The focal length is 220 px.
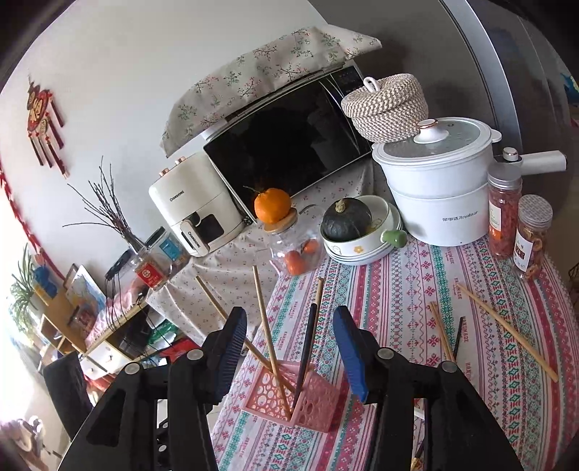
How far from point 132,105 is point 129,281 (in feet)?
2.52

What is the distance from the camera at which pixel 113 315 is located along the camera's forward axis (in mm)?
762

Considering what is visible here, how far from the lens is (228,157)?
1.584 feet

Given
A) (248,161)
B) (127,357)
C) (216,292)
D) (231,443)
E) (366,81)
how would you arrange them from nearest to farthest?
(231,443), (366,81), (248,161), (216,292), (127,357)

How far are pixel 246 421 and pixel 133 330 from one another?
0.86 m

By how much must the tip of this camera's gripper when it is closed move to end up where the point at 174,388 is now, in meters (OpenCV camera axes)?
(-0.040, 0.008, -0.072)

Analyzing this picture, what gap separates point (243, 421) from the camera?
0.29 metres

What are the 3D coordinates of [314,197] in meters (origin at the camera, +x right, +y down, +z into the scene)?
(0.066, -0.159, 0.606)

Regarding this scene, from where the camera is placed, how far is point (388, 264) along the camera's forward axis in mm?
387

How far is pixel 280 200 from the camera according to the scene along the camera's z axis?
446 millimetres

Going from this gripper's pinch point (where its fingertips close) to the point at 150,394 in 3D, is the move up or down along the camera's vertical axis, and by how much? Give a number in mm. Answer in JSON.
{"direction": "down", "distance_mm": 17}

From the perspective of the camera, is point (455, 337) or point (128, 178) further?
point (128, 178)

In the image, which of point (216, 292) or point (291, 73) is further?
point (216, 292)

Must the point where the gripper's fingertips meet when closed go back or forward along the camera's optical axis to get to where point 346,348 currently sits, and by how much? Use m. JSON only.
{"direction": "back", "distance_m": 0.036}

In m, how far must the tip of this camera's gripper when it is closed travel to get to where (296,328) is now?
0.28

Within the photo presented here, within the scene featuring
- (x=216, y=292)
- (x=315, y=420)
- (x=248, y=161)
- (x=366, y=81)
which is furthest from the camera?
(x=216, y=292)

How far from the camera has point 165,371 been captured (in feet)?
0.23

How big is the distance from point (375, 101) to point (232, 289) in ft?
2.17

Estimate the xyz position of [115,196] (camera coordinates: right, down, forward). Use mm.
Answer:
(-775, -257, 738)

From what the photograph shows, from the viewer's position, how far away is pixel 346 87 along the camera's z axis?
0.42 metres

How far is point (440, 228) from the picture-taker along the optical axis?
30.1 cm

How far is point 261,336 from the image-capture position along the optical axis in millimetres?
424

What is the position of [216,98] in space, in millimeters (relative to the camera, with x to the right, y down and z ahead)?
(-168, -350, 389)

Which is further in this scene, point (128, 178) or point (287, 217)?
point (128, 178)

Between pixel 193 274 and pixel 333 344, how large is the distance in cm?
52.5

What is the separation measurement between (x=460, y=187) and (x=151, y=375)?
14.46 inches

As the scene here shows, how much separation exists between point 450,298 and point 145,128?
1062 millimetres
